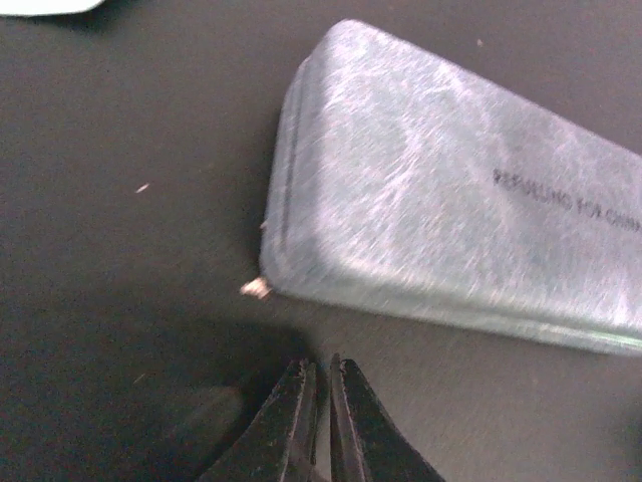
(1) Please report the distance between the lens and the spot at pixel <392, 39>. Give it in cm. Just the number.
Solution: 9.8
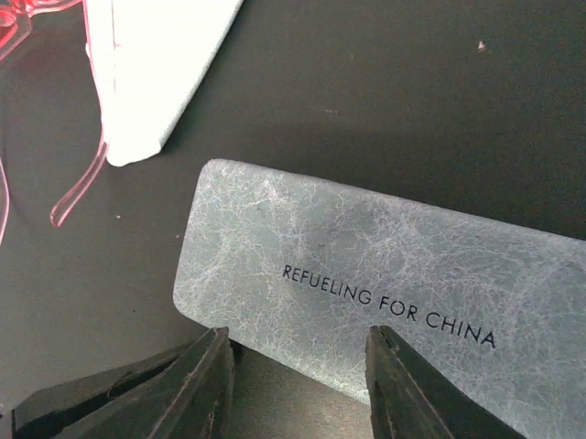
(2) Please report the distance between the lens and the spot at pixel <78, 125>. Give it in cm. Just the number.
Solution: 22.6
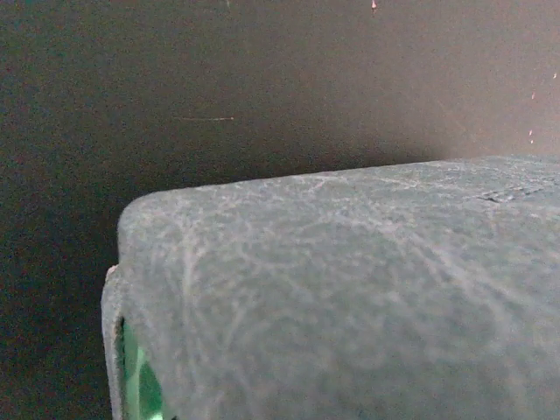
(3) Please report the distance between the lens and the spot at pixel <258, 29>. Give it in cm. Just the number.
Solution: 7.8
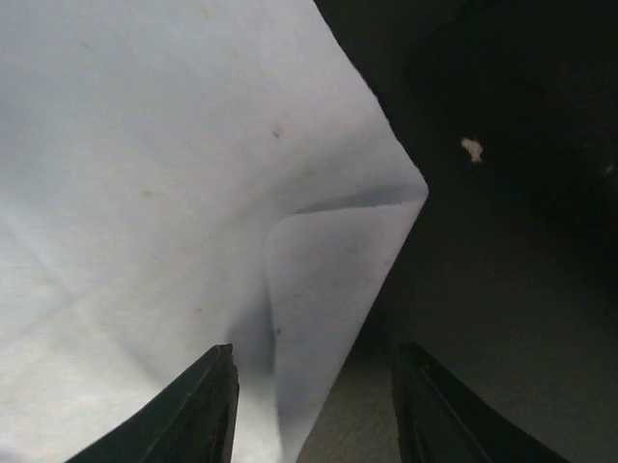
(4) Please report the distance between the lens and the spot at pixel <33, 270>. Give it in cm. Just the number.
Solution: 9.2
